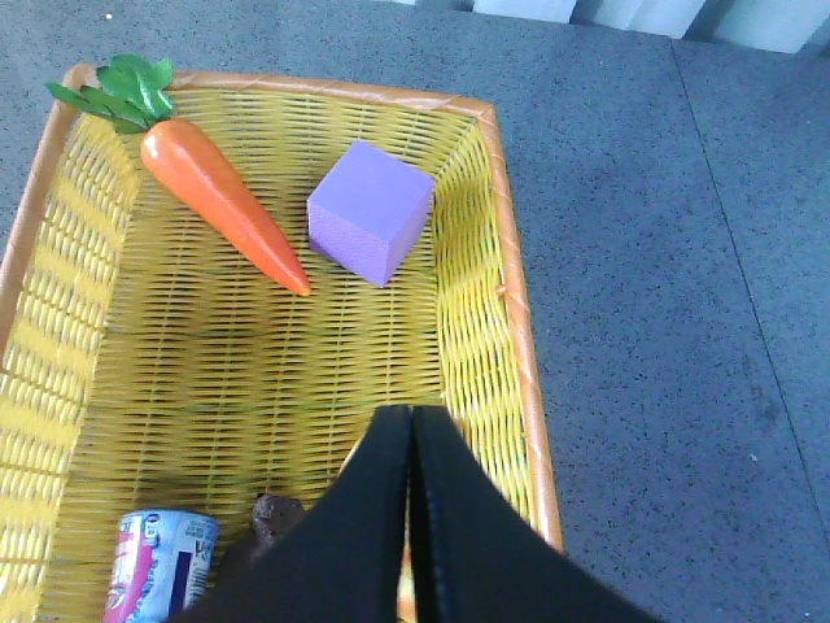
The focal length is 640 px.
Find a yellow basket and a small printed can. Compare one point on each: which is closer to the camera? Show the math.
Yellow basket: pixel (169, 379), depth ≈ 38.7 cm
Small printed can: pixel (165, 545), depth ≈ 30.4 cm
Compare the depths: 30.4 < 38.7
Closer to the camera: small printed can
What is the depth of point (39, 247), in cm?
35.2
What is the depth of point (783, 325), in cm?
48.9
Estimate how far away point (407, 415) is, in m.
0.107
